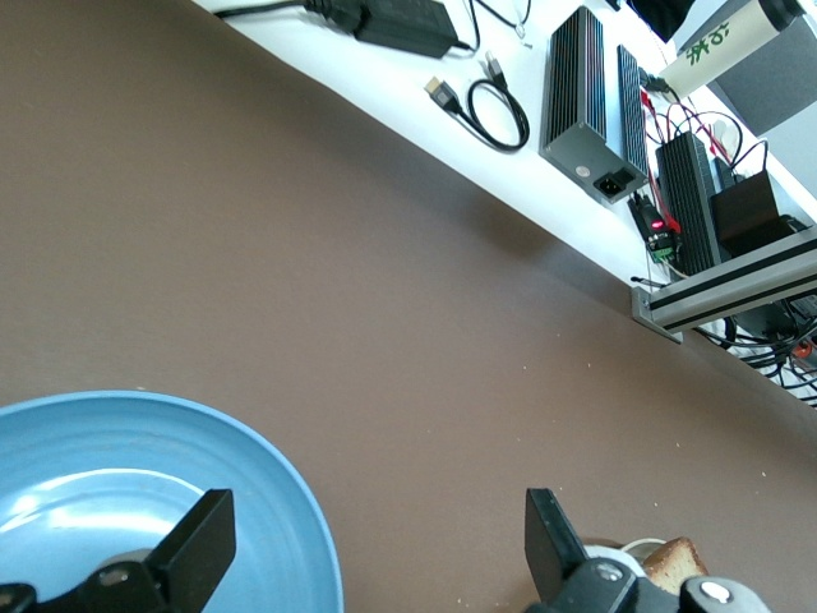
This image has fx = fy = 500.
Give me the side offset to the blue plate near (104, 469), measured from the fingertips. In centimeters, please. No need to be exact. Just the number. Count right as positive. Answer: -12
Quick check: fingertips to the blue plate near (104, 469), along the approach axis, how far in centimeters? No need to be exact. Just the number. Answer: 5
